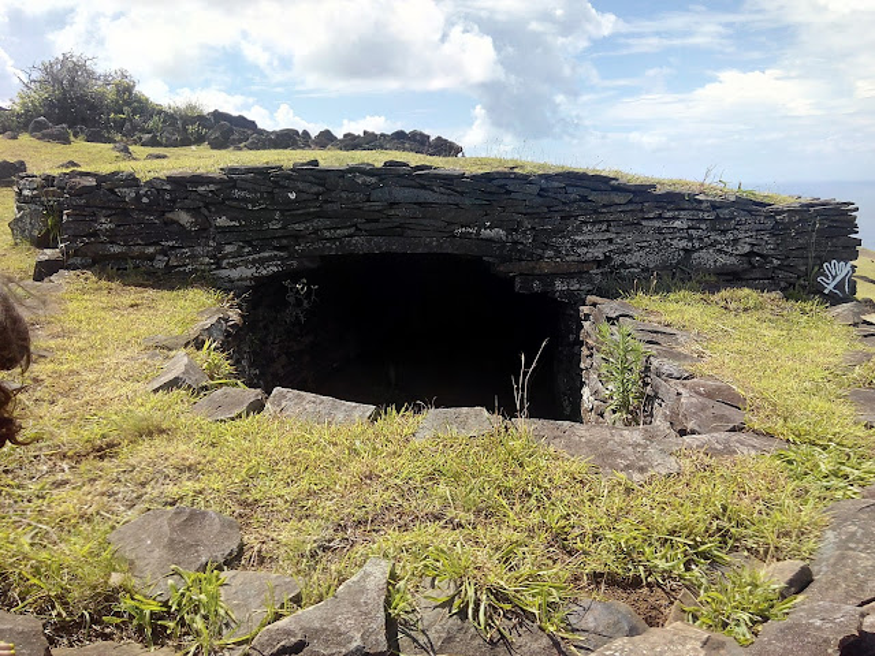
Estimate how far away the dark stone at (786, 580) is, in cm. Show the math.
Edge pixels: (765, 577), (812, 577)
Real size ≈ 19.4 cm
Size in pixels = 812 - 765 = 47 px
Focal length ≈ 600 px
Distance = focal length * real size / size in pixels = 600 * 19.4 / 47 = 247.7 cm
